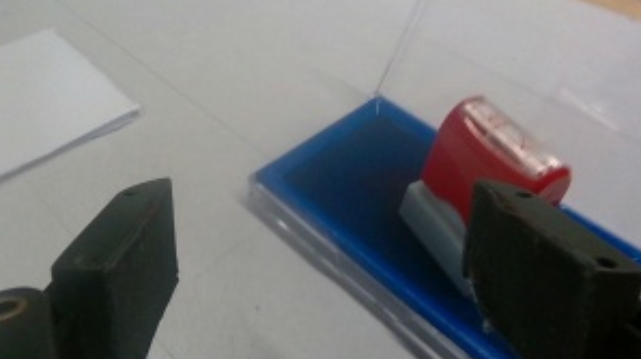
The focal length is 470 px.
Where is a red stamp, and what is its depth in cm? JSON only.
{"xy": [487, 164], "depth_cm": 14.6}
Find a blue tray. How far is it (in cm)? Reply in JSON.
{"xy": [340, 170], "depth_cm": 20.2}
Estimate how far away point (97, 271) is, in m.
0.067
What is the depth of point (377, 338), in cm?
16.8
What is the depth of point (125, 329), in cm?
7.3
